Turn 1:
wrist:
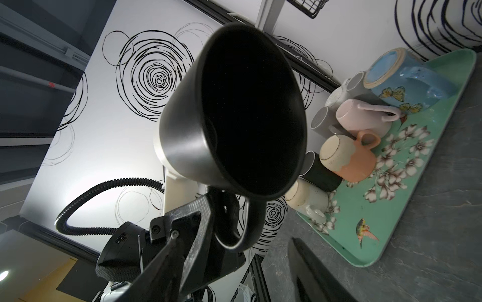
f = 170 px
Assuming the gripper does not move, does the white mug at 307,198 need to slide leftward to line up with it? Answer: yes
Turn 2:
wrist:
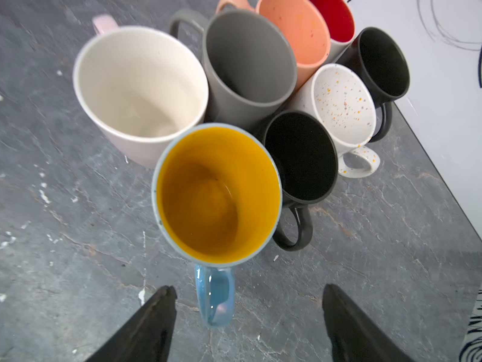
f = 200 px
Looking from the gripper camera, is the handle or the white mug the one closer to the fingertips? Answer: the handle
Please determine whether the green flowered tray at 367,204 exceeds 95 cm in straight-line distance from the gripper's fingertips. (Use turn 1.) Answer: no
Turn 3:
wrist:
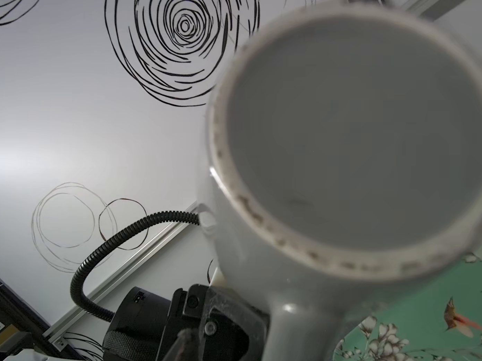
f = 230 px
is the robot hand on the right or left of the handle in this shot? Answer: left
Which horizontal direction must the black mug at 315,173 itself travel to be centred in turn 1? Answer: left
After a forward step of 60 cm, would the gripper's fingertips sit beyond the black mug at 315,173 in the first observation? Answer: yes
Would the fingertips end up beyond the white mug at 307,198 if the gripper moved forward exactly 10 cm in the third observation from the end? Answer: no
